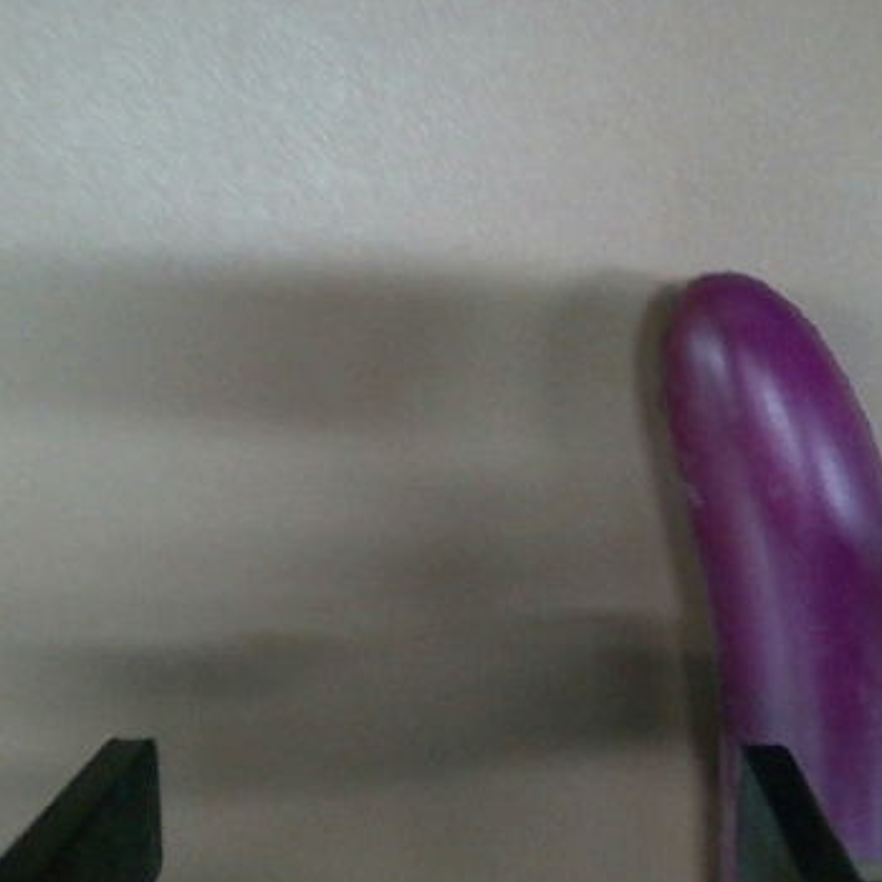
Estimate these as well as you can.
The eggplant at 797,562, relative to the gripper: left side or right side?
right
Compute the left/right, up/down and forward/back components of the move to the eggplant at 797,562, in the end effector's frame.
right by 2.5 inches, up by 1.1 inches, forward by 0.8 inches
